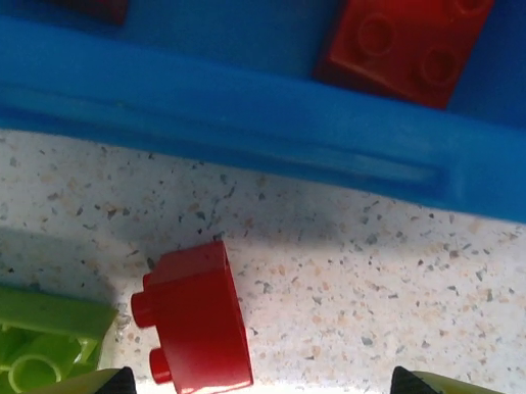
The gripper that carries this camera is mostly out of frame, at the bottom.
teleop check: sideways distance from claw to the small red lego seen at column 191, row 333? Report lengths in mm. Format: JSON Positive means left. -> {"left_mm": 17}
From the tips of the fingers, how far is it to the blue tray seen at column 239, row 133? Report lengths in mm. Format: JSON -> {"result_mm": 60}
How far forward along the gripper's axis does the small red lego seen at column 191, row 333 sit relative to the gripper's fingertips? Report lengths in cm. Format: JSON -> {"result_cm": 0.7}
